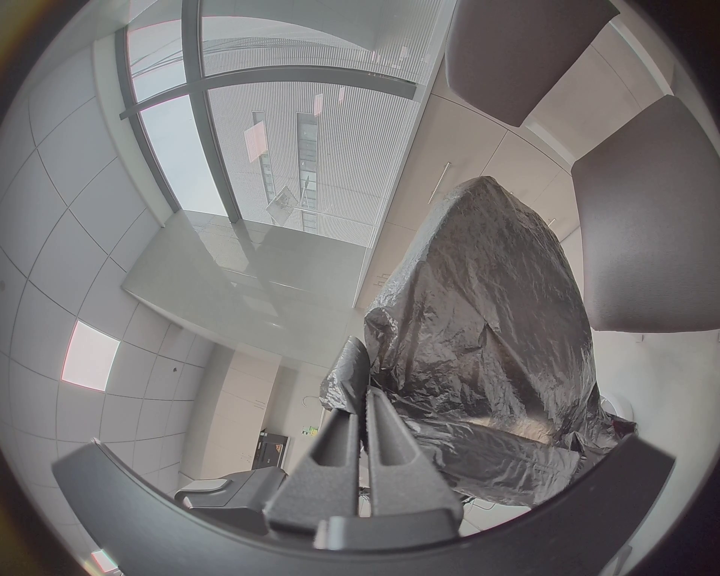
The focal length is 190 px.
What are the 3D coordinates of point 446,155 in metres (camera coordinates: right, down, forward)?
(0.242, -0.368, 0.447)

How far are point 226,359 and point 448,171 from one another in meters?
3.219

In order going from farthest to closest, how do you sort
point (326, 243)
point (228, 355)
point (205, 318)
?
point (228, 355) → point (326, 243) → point (205, 318)

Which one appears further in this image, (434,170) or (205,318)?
(205,318)

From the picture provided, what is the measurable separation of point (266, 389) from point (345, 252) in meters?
1.967

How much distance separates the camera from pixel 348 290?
1.419 m

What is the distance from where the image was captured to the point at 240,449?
5.575ft

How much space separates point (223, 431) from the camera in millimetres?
1745

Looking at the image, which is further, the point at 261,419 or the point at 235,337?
the point at 261,419

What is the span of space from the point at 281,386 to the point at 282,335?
69.02 inches

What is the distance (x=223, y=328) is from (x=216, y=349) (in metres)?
1.949

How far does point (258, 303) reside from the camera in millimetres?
1231

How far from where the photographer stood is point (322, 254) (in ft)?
4.968

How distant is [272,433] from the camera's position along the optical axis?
6.858ft

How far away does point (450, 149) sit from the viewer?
16.88 inches

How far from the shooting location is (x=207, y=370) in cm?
224.3

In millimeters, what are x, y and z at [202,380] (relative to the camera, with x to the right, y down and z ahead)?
(-2260, 1334, 2151)

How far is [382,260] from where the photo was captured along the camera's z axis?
0.900 meters

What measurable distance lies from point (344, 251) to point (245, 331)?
952 millimetres

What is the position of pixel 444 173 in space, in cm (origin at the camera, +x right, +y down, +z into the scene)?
(24.0, -32.5, 47.4)

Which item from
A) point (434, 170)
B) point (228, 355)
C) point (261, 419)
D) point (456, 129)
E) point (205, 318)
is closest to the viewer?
point (456, 129)

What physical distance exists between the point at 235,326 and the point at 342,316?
2.350ft

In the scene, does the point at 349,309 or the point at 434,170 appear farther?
the point at 349,309
